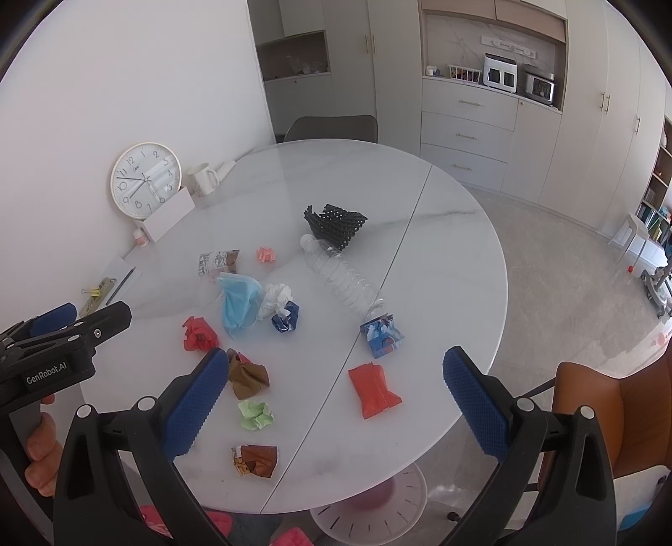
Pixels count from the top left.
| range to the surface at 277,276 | 0.51 m. |
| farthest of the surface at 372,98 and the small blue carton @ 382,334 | The surface at 372,98. |
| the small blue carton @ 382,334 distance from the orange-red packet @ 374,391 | 0.09 m. |
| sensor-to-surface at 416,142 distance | 1.93 m. |
